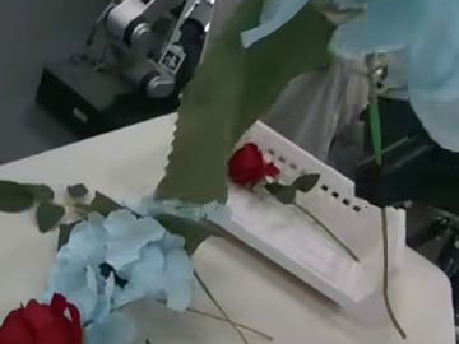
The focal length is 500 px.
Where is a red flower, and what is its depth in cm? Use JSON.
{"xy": [249, 163], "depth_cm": 90.9}
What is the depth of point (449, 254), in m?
1.38
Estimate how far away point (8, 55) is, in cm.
260.0
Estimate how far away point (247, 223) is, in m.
0.85
